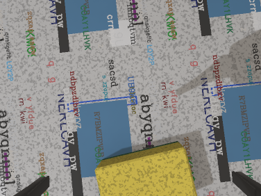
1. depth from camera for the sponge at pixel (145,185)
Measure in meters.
0.236 m
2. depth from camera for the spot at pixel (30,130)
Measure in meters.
0.285 m
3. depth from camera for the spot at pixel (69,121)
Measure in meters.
0.282 m
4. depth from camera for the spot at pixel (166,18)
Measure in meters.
0.278 m
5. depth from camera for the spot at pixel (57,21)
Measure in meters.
0.286 m
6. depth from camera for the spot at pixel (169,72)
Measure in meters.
0.277 m
